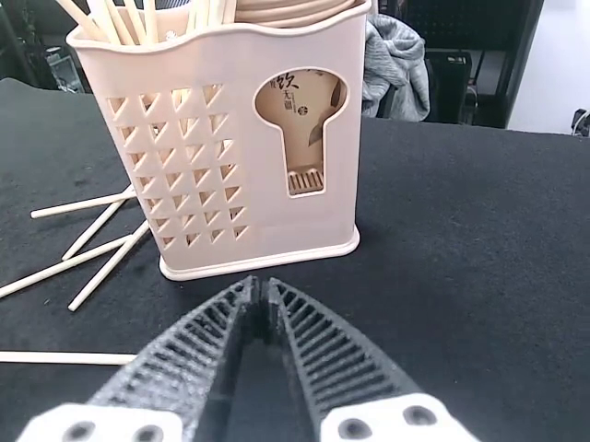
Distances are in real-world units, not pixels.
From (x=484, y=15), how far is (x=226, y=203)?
48.11 inches

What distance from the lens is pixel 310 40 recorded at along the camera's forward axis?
0.657 feet

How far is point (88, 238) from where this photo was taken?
0.313 meters

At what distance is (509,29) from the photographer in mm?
1193

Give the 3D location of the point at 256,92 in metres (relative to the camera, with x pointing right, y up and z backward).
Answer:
(-0.017, 0.063, -0.213)

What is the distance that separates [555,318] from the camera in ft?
0.784

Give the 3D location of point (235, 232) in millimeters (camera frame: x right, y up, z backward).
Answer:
(-35, -11, -270)

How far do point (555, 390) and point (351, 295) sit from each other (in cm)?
11.3

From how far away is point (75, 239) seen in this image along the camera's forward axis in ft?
1.026

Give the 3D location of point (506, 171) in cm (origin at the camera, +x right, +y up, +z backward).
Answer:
(17.8, 3.6, -34.5)

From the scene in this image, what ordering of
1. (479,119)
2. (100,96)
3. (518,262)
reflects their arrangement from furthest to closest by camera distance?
(479,119)
(518,262)
(100,96)

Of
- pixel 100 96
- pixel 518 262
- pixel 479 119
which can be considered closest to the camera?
pixel 100 96

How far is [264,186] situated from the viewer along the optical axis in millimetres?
251

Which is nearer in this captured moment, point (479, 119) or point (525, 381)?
point (525, 381)

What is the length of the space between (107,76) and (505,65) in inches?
53.39

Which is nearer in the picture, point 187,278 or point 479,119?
point 187,278

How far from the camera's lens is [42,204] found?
0.351 metres

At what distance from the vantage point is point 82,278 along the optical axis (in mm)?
281

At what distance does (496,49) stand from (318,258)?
1.230 metres

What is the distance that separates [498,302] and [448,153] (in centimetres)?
16.3

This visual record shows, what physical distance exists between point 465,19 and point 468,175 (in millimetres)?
1051

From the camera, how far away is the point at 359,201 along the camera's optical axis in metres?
0.330

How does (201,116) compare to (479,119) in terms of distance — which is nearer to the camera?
(201,116)
